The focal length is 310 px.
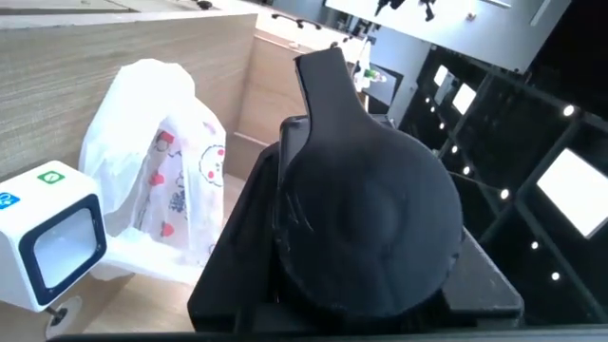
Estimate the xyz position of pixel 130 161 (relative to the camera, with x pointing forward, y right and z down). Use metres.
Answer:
(0.348, -0.194, -0.010)

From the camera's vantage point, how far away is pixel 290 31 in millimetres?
838

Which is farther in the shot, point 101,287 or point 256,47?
point 256,47

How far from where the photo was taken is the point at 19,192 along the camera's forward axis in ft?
0.888

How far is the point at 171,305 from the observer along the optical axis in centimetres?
56.3

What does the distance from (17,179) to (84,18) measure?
0.164 meters

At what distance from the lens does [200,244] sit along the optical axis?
1.809 ft

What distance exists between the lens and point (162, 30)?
403 millimetres

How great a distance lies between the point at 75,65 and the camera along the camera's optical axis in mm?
301

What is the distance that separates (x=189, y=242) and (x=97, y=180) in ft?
0.828

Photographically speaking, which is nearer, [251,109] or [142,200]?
[142,200]

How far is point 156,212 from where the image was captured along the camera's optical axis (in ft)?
1.768

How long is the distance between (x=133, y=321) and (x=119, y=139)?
1.149 feet

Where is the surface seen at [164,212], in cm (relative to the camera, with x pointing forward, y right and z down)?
(54.1, -24.0, 7.3)

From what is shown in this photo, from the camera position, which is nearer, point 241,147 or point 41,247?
point 41,247

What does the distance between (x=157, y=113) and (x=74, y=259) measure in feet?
0.577

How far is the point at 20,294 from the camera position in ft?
0.931
